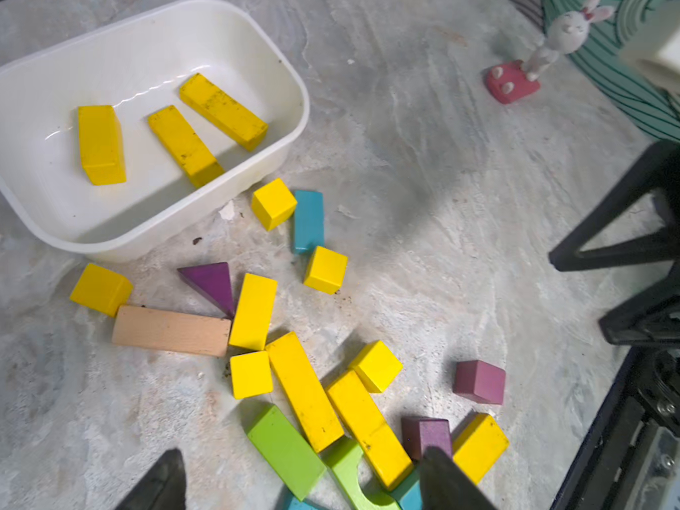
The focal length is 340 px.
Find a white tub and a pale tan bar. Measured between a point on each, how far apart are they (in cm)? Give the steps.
White tub: pixel (140, 19), depth ≈ 29.1 cm
Pale tan bar: pixel (172, 330), depth ≈ 27.2 cm
Difference in the image plane ≈ 25.1 cm
Depth difference = 29.1 - 27.2 = 1.9 cm
Total distance = √(difference in the image plane² + depth difference²) = √(25.1² + 1.9²) = 25.2 cm
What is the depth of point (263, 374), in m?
0.263
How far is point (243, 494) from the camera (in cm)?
26.3
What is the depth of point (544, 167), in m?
0.433
